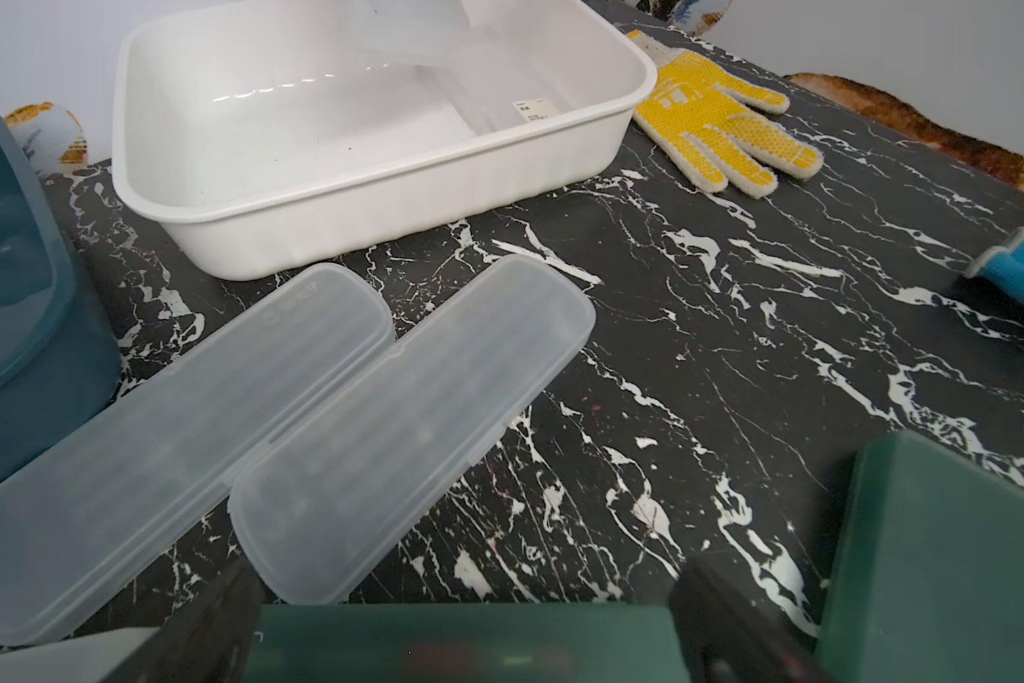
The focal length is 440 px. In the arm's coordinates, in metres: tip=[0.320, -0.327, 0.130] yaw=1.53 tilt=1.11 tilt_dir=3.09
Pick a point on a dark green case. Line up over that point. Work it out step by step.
Dark green case: at (468, 674)
Going straight down, the gripper lands at: (465, 630)
Offset right in the picture ~ 0.002 m
Offset up in the picture ~ -0.013 m
Picture right, in the arm's axes = (cos(yaw), sin(yaw)) = (cos(1.53), sin(1.53)) = (0.041, 0.999)
Picture up, in the arm's axes = (-sin(yaw), cos(yaw)) = (-0.999, 0.041)
Move = offset right * picture right + offset up * picture up = 0.002 * (0.041, 0.999) + (-0.013) * (-0.999, 0.041) = (0.013, 0.001) m
New position = tip + move = (0.320, -0.327) + (0.013, 0.001) = (0.333, -0.326) m
Length of the move = sqrt(0.013**2 + 0.001**2) = 0.013 m
Lined up to begin with (within 0.02 m)? 0.013 < 0.02, so yes
